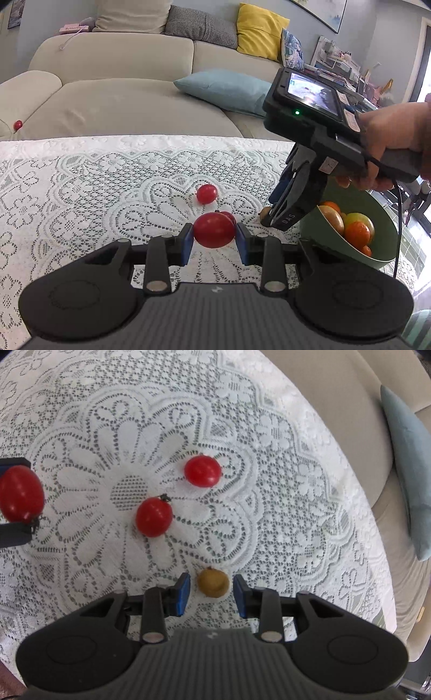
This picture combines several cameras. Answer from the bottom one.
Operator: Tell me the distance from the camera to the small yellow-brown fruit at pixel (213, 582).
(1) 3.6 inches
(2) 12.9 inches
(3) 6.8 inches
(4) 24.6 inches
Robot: 3
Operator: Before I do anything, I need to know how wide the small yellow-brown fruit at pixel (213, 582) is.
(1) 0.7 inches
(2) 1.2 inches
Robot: 2
